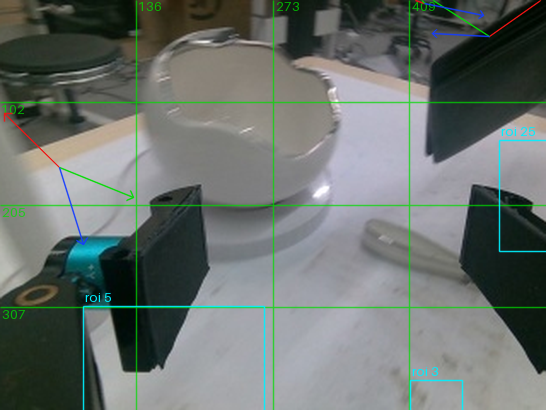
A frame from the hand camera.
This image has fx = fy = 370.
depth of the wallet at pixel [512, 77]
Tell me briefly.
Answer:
I'd estimate 213 millimetres.
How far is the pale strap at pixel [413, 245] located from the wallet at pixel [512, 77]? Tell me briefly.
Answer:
I'd say 122 millimetres.
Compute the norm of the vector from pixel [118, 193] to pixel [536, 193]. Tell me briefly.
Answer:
About 360 millimetres apart.
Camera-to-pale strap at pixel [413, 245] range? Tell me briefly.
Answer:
Close to 250 millimetres.
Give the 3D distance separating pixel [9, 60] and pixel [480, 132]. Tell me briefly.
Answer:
The distance is about 1071 millimetres.
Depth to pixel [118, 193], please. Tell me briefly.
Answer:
Pixel [118, 193] sits about 287 millimetres away.
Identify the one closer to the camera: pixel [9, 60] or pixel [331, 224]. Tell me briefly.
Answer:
Pretty sure it's pixel [331, 224].
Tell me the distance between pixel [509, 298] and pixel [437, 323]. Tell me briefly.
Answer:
I get 143 millimetres.
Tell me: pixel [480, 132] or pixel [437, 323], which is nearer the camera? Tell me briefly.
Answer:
pixel [437, 323]
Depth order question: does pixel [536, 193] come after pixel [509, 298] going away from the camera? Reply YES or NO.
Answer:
YES.
